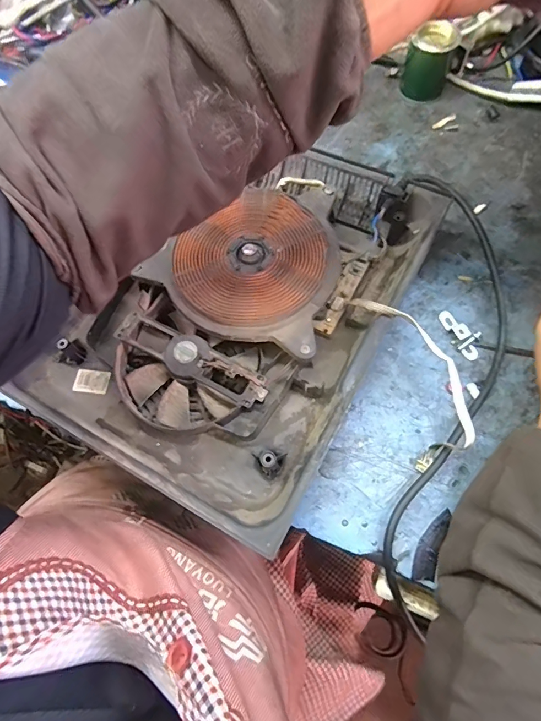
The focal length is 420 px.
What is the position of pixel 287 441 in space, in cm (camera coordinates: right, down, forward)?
(1.4, 6.6, 34.2)

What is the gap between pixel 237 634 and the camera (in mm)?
299

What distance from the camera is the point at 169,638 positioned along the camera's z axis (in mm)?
240

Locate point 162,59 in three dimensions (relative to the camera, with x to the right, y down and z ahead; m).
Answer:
(-0.050, -0.138, 0.194)

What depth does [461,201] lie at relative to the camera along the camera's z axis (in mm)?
383

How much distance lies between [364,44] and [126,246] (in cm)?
16.5

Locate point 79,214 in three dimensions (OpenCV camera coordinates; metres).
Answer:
(-0.099, -0.076, 0.220)

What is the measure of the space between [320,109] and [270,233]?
0.168 m

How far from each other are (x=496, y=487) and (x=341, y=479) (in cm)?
11.3

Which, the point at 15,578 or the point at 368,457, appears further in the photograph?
the point at 368,457

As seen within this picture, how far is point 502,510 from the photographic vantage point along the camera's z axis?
27.8 centimetres

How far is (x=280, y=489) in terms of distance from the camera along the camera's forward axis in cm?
32.7

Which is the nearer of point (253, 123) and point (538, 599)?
point (253, 123)

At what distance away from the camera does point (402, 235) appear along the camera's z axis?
16.35 inches

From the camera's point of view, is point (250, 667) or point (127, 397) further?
point (127, 397)

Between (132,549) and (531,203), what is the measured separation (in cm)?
49.6

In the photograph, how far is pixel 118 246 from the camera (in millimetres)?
246

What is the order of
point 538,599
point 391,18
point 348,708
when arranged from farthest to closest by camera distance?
point 348,708 → point 538,599 → point 391,18

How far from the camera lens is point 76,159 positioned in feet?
0.687

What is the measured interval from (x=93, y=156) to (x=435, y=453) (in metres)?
0.305

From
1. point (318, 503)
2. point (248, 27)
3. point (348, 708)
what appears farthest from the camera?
point (348, 708)

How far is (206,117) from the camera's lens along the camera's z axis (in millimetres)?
213

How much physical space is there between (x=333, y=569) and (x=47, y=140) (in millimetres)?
563
